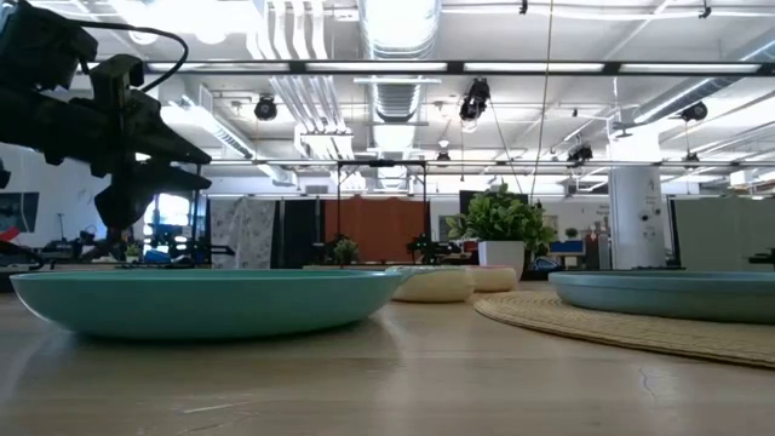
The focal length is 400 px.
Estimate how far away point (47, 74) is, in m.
0.39
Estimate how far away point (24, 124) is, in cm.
36.7
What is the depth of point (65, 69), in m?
0.39
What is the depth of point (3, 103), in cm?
36.3
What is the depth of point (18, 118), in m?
0.36
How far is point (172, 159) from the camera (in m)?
0.39
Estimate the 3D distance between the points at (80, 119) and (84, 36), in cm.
9.5
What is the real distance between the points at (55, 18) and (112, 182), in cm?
16.1
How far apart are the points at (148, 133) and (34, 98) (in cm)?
10.0
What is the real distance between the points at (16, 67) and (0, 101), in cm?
3.9
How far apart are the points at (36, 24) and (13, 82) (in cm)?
6.0
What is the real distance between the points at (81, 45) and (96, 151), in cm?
12.0
